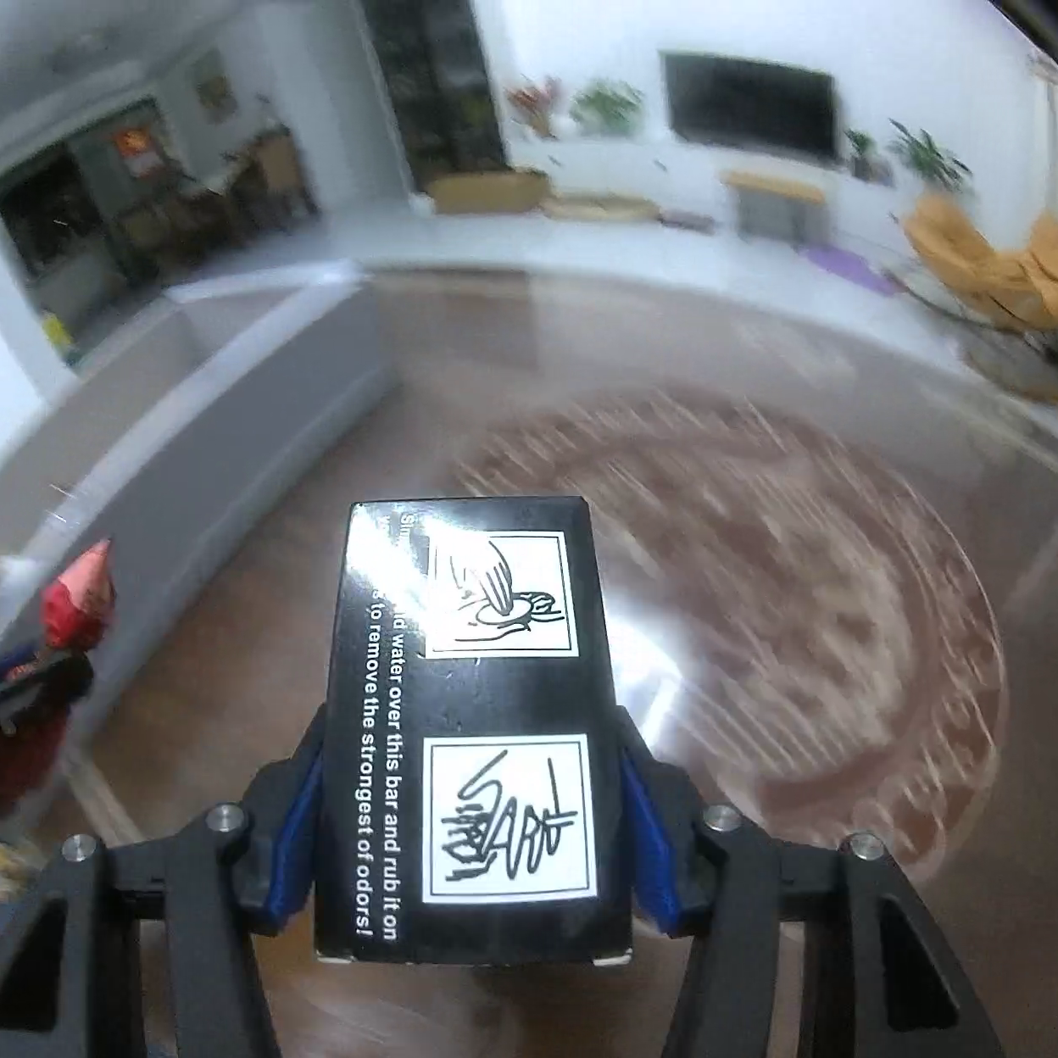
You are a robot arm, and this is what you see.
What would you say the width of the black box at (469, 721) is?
About 5.7 centimetres
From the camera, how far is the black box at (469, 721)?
About 9.6 centimetres
